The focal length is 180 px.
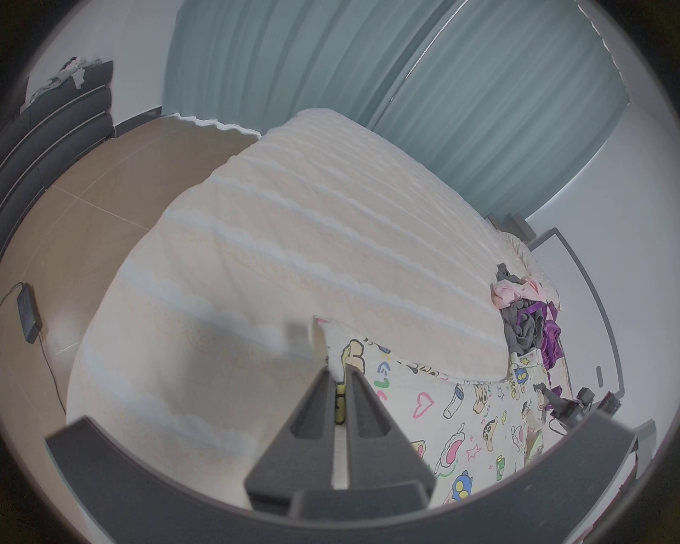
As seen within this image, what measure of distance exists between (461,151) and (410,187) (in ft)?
3.507

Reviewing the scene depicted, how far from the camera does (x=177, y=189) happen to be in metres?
0.609

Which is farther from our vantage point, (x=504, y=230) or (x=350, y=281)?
(x=504, y=230)

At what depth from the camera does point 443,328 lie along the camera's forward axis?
0.717 feet

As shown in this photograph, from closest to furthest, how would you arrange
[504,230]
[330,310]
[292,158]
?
[330,310] → [292,158] → [504,230]

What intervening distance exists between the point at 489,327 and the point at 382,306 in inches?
10.81

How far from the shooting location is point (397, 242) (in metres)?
0.276

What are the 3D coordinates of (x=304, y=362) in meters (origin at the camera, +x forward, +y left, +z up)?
(0.126, 0.026, -0.067)

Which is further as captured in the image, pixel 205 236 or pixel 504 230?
pixel 504 230

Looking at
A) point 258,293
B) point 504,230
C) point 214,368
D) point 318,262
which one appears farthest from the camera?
point 504,230

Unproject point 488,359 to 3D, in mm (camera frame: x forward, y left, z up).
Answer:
(236, -249, -146)

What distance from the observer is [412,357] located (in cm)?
17.2

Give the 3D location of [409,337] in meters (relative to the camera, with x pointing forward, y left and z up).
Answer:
(0.185, -0.075, -0.070)

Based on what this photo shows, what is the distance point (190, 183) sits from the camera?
0.659m

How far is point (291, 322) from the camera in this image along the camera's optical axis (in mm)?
141

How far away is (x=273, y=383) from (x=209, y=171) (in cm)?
107.1

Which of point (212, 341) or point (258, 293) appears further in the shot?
point (258, 293)

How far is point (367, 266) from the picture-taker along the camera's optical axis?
21.4 cm

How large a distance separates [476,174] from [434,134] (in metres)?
0.505

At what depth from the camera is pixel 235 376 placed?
0.335ft

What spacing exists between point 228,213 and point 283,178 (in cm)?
10.8

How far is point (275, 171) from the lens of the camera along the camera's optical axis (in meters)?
0.240

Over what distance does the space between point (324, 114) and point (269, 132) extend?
41.0 centimetres
